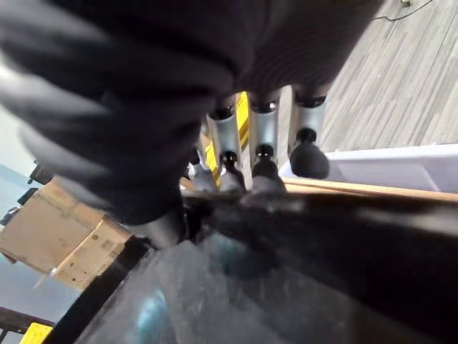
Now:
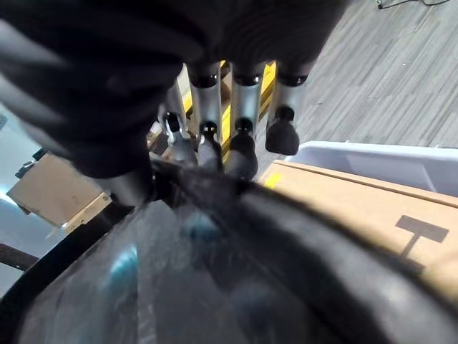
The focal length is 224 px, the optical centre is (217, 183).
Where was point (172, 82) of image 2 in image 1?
on the gripper
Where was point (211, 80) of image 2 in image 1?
moved
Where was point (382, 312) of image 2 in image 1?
out of view
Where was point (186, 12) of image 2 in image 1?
on the gripper
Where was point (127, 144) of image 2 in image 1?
on the gripper
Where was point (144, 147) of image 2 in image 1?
on the gripper
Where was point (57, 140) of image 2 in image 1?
on the gripper
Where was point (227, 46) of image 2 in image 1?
on the gripper
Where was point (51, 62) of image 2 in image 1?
on the gripper
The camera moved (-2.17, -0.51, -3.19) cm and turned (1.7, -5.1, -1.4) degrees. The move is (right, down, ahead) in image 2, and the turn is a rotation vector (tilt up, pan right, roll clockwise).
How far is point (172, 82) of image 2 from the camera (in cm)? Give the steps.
In image 1: it moves with the camera, so can't triangulate
Depth by eye ≈ 6.4 cm
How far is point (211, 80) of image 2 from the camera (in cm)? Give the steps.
In image 1: it moved, so can't triangulate
Depth by eye ≈ 14.2 cm
